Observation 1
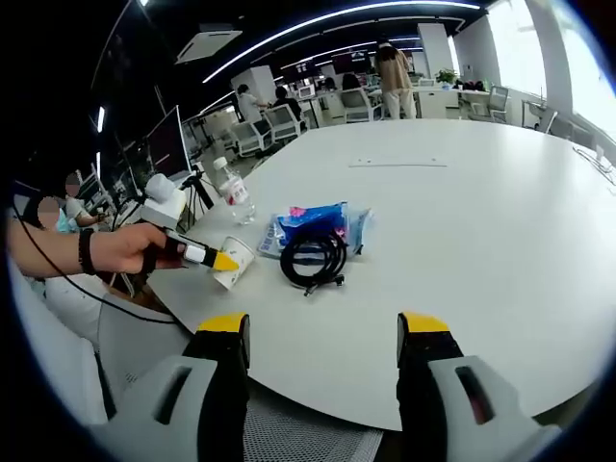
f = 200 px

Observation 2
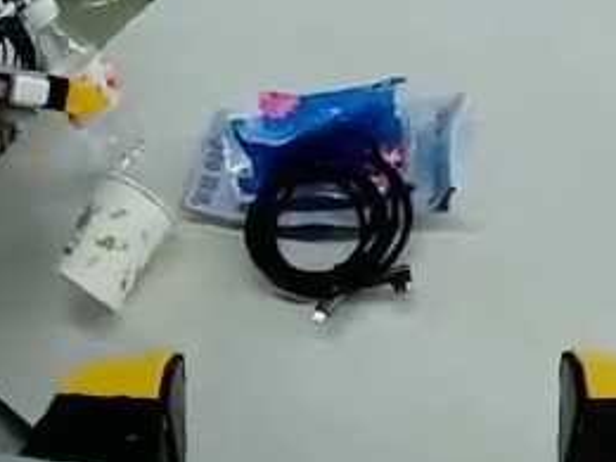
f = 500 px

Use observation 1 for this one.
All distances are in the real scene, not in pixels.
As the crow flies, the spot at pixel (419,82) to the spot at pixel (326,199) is 428.4 centimeters.
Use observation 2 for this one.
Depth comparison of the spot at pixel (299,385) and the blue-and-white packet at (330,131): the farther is the blue-and-white packet at (330,131).
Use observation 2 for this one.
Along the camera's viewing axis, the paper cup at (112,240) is 31.9 centimeters out.
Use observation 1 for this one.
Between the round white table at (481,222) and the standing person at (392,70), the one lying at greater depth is the standing person.
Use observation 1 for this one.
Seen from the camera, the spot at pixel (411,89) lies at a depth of 202.0 centimeters.
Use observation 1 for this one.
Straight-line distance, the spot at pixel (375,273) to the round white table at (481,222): 22.6 centimeters.
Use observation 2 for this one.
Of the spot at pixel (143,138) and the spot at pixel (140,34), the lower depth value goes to the spot at pixel (143,138).
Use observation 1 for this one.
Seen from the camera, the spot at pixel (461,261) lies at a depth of 24.3 centimeters.
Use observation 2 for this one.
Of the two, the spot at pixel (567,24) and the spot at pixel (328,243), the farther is the spot at pixel (567,24).
